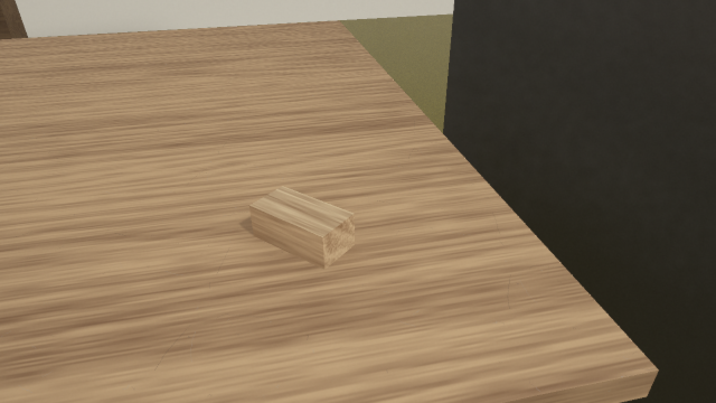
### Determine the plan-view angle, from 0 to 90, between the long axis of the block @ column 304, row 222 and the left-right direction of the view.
36°

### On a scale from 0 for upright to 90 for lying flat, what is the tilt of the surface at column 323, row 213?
90°

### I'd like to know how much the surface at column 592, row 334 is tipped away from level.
0°

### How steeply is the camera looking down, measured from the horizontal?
31°

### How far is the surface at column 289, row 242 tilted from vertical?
0°

